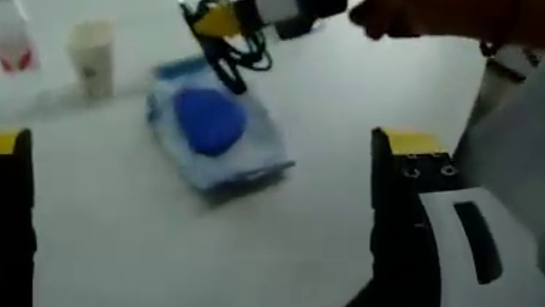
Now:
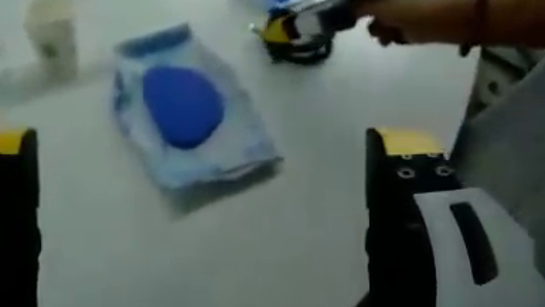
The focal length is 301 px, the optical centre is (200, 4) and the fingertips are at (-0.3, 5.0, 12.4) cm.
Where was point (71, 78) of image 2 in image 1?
[107, 96]
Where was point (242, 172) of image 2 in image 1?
[258, 174]
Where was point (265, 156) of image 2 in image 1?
[279, 160]
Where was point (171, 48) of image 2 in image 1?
[199, 71]
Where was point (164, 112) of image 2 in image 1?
[194, 126]
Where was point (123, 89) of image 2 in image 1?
[155, 107]
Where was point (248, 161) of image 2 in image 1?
[264, 166]
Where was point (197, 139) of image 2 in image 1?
[222, 148]
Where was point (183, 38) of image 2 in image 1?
[209, 62]
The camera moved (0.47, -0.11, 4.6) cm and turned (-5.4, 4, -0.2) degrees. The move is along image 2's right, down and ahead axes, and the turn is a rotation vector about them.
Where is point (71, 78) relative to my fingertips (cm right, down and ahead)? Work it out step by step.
Match in image 1: (107, 96)
Lens distortion: too large to triangulate
Depth ≈ 32.2 cm
Right of the camera ≈ -15.0 cm
Down from the camera ≈ 8.7 cm
From the fingertips = (right, down, depth) - fingertips = (-15.0, 8.7, 32.2) - (-0.3, 5.0, 12.4) = (-14.7, 3.7, 19.8) cm
Between the fingers? no
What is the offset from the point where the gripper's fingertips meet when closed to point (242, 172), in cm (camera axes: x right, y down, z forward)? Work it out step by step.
Match in image 1: (258, 174)
Lens distortion: too large to triangulate
Depth ≈ 21.2 cm
Right of the camera ≈ 3.3 cm
Down from the camera ≈ 13.4 cm
From the fingertips = (right, down, depth) - fingertips = (3.3, 13.4, 21.2) - (-0.3, 5.0, 12.4) = (3.6, 8.4, 8.8) cm
Between the fingers? no
